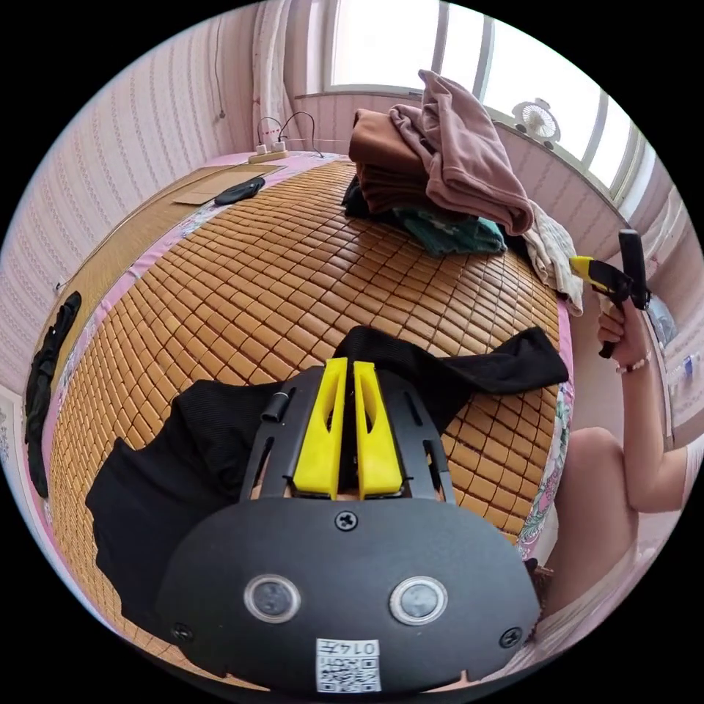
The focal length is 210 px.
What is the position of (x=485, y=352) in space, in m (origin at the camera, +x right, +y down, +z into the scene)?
(0.201, -0.010, 0.276)

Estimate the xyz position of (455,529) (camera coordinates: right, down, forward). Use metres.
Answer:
(0.029, 0.048, 0.042)

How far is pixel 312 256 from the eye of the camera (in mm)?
346

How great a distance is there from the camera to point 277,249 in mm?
354

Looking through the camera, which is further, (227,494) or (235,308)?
(235,308)

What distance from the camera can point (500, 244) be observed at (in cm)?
35.1

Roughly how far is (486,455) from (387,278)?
303 millimetres

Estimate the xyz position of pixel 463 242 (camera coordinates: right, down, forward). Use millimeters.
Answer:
(231, -243, 355)

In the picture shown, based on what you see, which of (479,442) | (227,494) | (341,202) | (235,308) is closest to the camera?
(227,494)

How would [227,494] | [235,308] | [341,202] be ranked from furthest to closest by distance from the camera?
[341,202] > [235,308] > [227,494]

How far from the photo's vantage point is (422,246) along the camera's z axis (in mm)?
375

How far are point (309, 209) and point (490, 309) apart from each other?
0.466 metres

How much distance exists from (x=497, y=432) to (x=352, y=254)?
36.8 centimetres

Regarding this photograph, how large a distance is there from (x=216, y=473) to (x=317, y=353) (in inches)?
7.45

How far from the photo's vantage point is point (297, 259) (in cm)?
34.1

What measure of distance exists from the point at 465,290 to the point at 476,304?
0.033 meters

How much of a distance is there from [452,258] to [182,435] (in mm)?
538

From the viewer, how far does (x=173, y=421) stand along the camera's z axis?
19.3cm

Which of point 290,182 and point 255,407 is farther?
point 290,182

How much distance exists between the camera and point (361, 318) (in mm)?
289

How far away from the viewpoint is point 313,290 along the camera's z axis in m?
0.309

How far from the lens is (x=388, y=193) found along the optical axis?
29.2cm

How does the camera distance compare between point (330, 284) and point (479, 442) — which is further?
point (330, 284)
